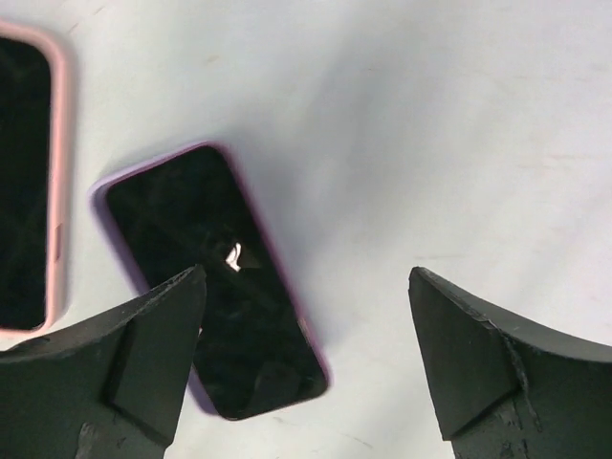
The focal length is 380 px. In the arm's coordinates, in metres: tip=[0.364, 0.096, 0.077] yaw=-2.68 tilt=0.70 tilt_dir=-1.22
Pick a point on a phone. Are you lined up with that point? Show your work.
Phone: at (215, 277)
Where the gripper would land if it went straight down: (299, 241)
Gap right in the picture ≈ -0.044 m
Gap up in the picture ≈ -0.015 m
Picture right, in the arm's axes = (cos(yaw), sin(yaw)) = (cos(-2.68), sin(-2.68)) = (-0.895, -0.445)
Picture up, in the arm's axes = (-sin(yaw), cos(yaw)) = (0.445, -0.895)
Move = gap right × picture right + gap up × picture up = -0.044 × (-0.895, -0.445) + (-0.015) × (0.445, -0.895) = (0.033, 0.033) m
New position = tip + move = (0.364, 0.096) + (0.033, 0.033) = (0.397, 0.129) m
Distance to move = √(0.033² + 0.033²) = 0.047 m
Lined up (within 0.02 m)? 0.047 ≥ 0.02, so no
